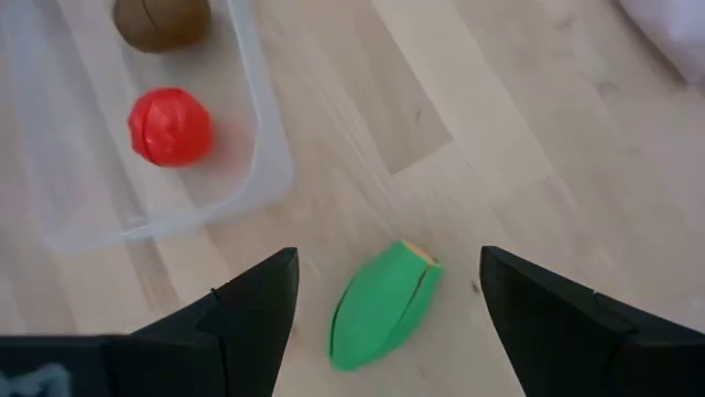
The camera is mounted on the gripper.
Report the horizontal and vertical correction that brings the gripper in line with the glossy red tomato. It needs 12.7 cm to the left and 2.3 cm up.
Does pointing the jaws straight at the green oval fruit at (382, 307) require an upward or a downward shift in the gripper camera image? Down, in the image.
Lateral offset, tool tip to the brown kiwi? 14.4 cm to the left.
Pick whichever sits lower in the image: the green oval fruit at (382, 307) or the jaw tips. In the image, the green oval fruit at (382, 307) appears lower than the jaw tips.
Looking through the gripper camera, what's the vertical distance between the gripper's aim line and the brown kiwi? The brown kiwi is 8.2 cm up.
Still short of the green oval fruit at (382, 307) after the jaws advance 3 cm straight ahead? Yes.
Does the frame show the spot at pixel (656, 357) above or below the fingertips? In the frame, the spot at pixel (656, 357) is below the fingertips.
